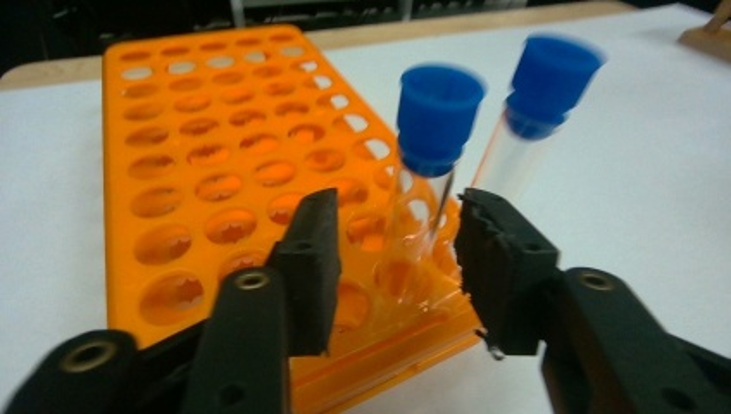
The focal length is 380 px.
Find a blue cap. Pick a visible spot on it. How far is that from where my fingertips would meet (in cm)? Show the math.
Where the fingertips would meet: at (397, 232), depth ≈ 11.4 cm
Blue cap: at (442, 92), depth ≈ 7.4 cm
Ahead = object depth - fingertip depth = 7.4 - 11.4 = -4.0 cm
Right of the fingertips ≈ 0.6 cm
Down from the fingertips ≈ -3.0 cm
Straight-line distance = sqrt(ahead^2 + right^2 + down^2) = sqrt((-4.0)^2 + 0.6^2 + (-3.0)^2) = 5.0 cm
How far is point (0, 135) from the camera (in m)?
0.241
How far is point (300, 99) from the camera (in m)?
0.199
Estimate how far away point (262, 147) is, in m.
0.172
